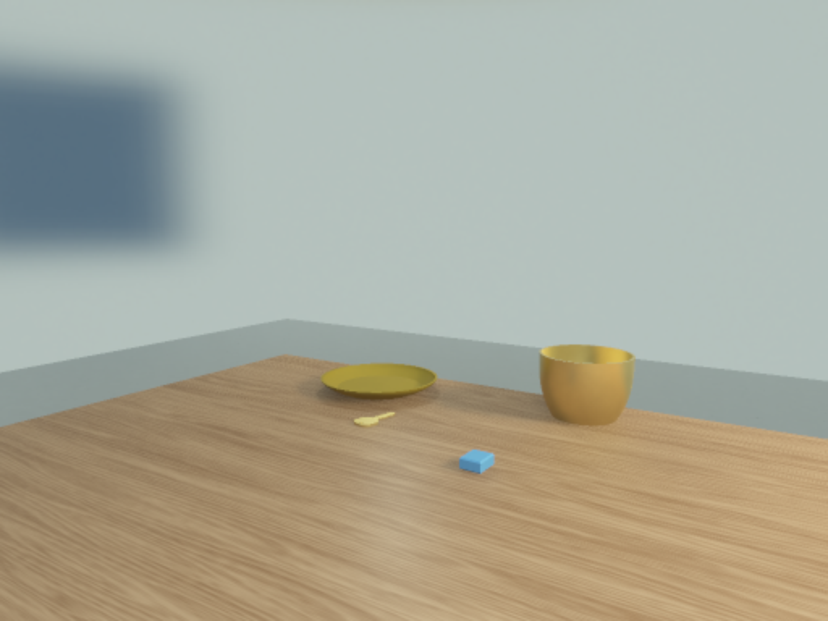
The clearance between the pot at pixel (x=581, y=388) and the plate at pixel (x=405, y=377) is 0.141 metres.
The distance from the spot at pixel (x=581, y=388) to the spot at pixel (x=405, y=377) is 0.285 metres.
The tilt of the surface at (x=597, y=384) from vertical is 4 degrees.
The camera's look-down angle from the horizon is 8 degrees.
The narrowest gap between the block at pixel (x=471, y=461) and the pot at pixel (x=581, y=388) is 0.145 metres.
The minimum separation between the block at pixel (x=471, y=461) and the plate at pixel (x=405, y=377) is 0.189 metres.
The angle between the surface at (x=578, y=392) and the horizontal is 82 degrees.
